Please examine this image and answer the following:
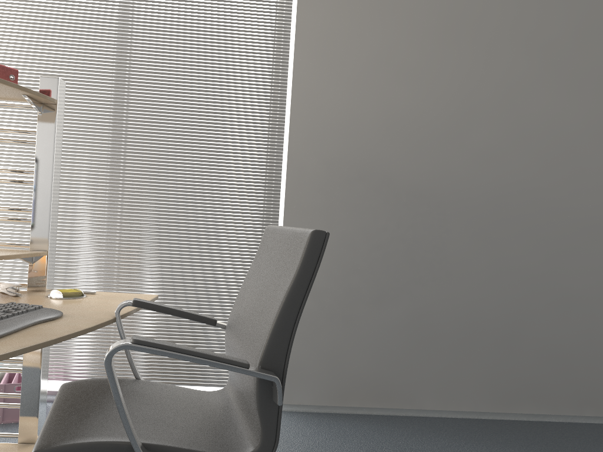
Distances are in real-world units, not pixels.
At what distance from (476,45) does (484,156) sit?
642mm

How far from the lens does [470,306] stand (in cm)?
302

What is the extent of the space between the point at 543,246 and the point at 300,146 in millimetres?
1530

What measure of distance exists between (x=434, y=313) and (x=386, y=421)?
26.1 inches

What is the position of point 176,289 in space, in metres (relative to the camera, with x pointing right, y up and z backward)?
(-0.71, -0.36, -2.98)

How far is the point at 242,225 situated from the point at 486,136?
58.8 inches

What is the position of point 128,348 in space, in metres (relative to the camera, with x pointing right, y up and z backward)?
(-0.37, -0.26, -1.12)

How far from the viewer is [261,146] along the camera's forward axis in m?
3.01

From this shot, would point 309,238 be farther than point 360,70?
No

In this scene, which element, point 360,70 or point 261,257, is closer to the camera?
point 261,257

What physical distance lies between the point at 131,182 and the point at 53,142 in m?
0.94

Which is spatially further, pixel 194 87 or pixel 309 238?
pixel 194 87

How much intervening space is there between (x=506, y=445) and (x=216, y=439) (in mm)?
1909

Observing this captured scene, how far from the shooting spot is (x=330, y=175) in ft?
9.71

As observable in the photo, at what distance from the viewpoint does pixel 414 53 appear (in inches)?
118

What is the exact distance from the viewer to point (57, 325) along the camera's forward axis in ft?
4.79

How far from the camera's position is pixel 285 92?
301 cm

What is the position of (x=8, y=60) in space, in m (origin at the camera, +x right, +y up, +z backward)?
(-1.63, 0.92, -2.90)

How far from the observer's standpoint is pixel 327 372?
9.75 ft

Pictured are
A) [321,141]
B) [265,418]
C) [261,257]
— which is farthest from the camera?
[321,141]

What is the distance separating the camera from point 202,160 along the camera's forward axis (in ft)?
9.78

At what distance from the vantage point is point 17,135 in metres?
2.91

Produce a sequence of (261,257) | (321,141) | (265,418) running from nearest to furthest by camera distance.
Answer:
(265,418), (261,257), (321,141)
